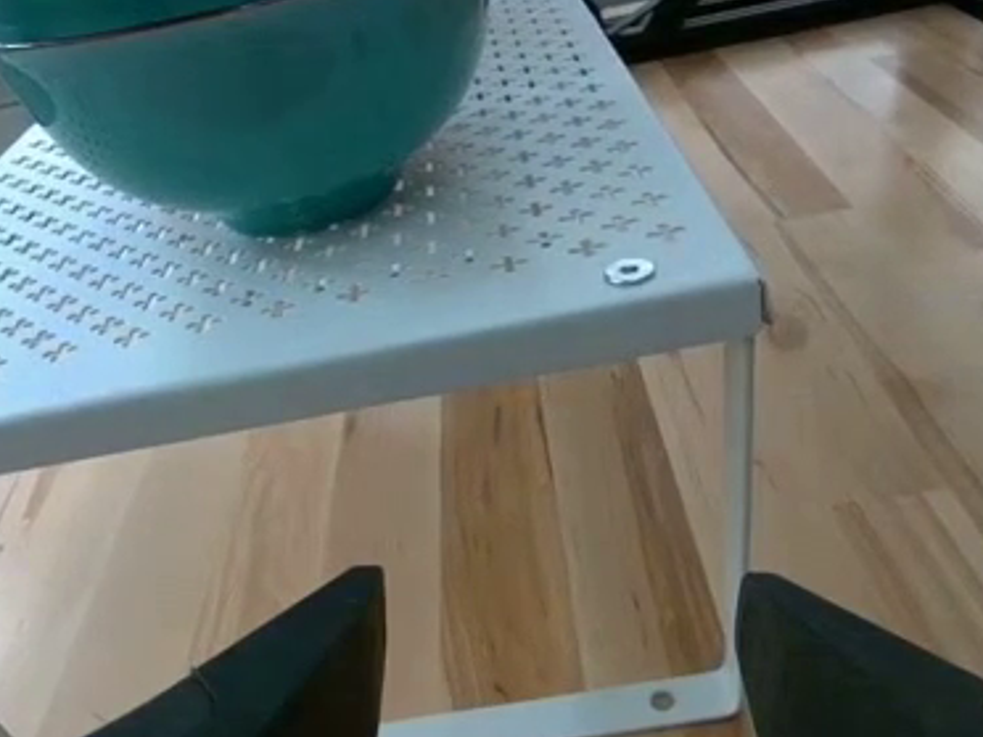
horizontal and vertical fingertip correction for the stacked-looking bowl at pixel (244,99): left by 5.7 cm; up by 6.5 cm
the stacked-looking bowl along-axis offset from the gripper tips: 7.1 cm
